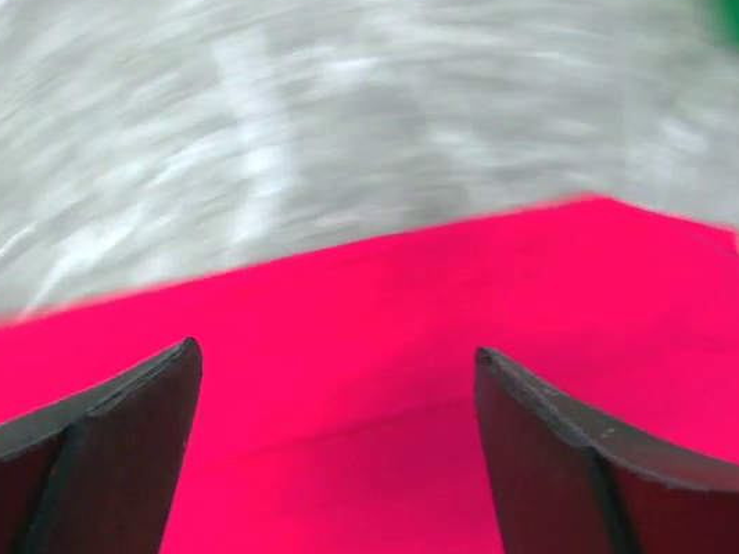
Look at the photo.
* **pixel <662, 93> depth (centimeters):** 36
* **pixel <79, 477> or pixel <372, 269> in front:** pixel <79, 477>
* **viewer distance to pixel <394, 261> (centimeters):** 31
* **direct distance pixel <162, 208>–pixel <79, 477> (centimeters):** 24
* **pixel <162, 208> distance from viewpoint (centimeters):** 30
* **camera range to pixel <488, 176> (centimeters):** 33
